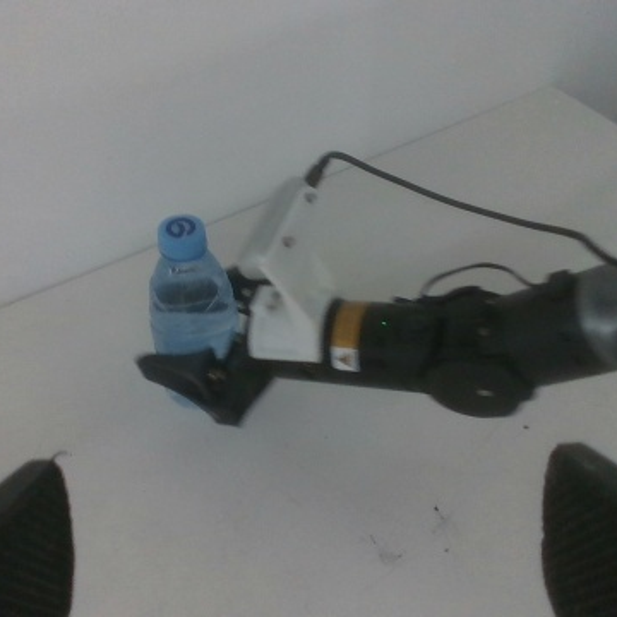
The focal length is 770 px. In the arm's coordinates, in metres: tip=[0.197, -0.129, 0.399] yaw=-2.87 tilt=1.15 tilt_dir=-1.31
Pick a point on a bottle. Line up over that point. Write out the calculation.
Bottle: pixel (192, 307)
Where the gripper would land: below the picture
Error right in the picture ≈ -0.060 m
Error up in the picture ≈ 0.290 m
Picture right, in the arm's axes = (cos(yaw), sin(yaw)) = (cos(-2.87), sin(-2.87)) = (-0.963, -0.268)
Picture up, in the arm's axes = (-sin(yaw), cos(yaw)) = (0.268, -0.963)
Move = error right · picture right + error up · picture up = -0.060 · (-0.963, -0.268) + 0.290 · (0.268, -0.963) = (0.136, -0.263) m
New position = tip + move = (0.197, -0.129) + (0.136, -0.263) = (0.333, -0.392) m
Distance to move = √(0.136² + (-0.263)²) = 0.296 m
Lined up to begin with (within 0.02 m)? 0.296 ≥ 0.02, so no
